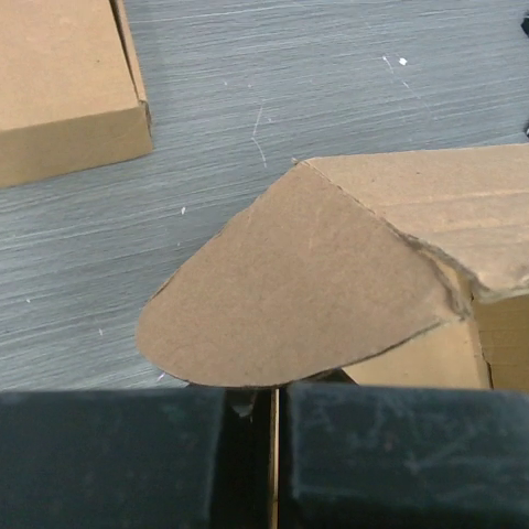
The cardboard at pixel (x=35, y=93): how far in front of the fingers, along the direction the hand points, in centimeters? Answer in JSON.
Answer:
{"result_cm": 17.8}
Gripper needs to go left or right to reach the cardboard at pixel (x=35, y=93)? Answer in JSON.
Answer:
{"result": "left"}
